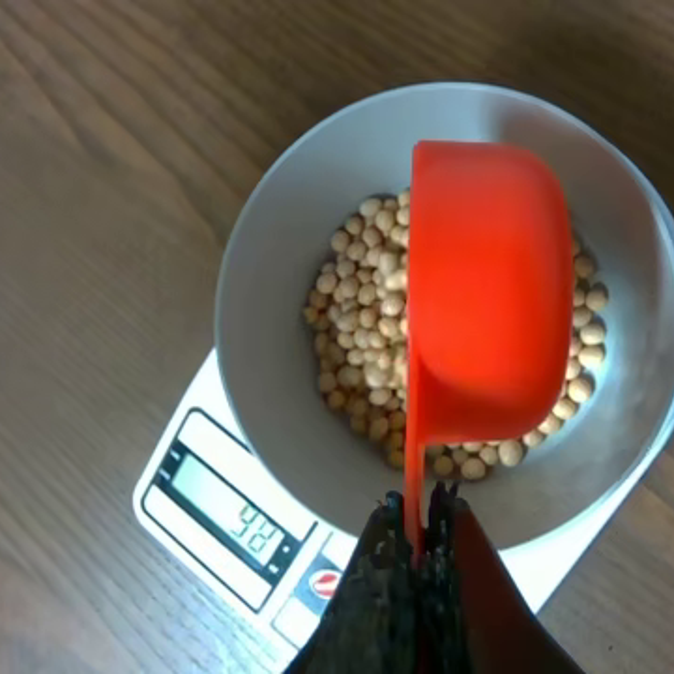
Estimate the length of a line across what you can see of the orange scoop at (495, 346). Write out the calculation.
True size ≈ 2.7 cm
Edge pixels: (408, 346), (565, 347)
Size in pixels = sqrt((565 - 408)^2 + (347 - 346)^2) = 157 px
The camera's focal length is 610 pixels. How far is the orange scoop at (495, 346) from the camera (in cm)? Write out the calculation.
Depth = focal length * true size / size in pixels = 610 * 2.7 / 157 = 10.5 cm
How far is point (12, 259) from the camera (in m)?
0.291
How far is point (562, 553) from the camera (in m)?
0.203
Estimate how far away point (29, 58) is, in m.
0.291
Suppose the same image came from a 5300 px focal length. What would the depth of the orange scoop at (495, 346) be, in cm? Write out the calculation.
Depth = focal length * true size / size in pixels = 5300 * 2.7 / 157 = 91.1 cm
